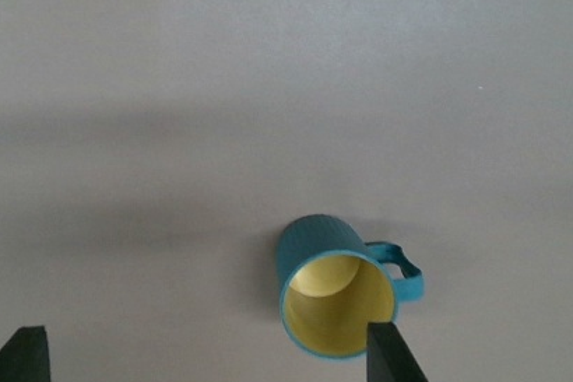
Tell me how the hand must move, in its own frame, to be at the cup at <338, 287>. 9.5 centimeters to the right, 10.3 centimeters down, 28.7 centimeters forward
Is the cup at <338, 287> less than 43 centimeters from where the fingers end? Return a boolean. true
